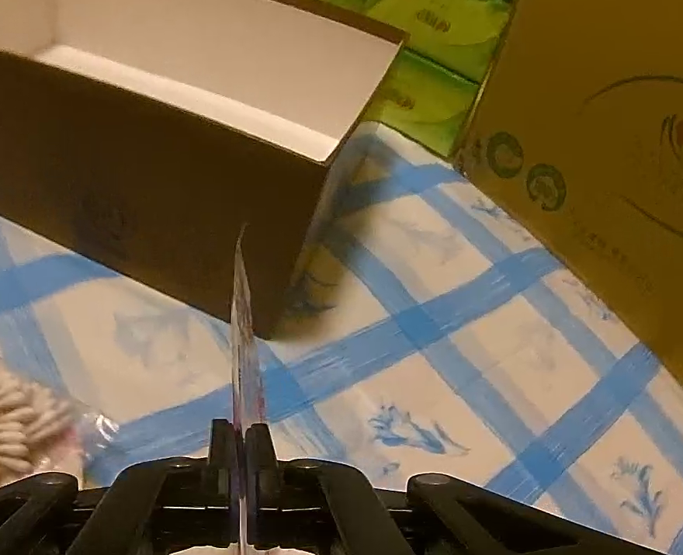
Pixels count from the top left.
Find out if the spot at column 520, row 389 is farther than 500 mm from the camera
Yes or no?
No
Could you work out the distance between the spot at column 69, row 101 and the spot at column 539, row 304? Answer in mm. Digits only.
340
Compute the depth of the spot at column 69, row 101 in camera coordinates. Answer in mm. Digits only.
253
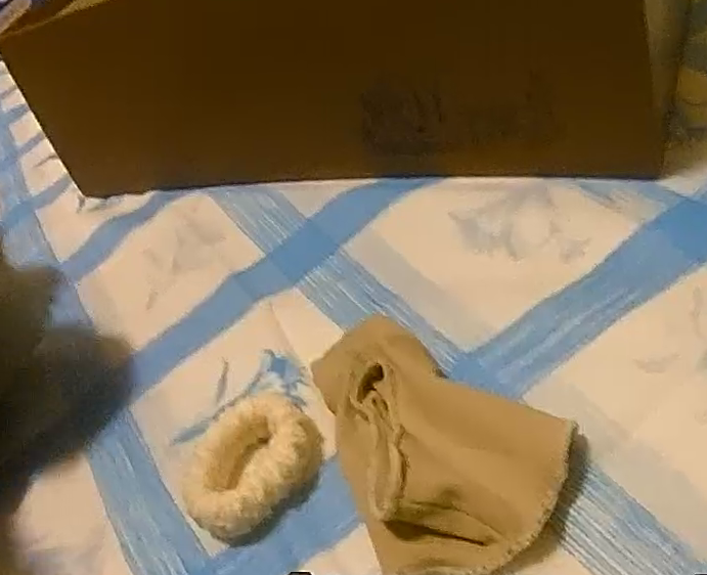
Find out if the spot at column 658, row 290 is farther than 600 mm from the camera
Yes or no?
No
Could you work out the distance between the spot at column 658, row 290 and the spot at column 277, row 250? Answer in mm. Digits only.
166
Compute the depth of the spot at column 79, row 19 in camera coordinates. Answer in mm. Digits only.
350
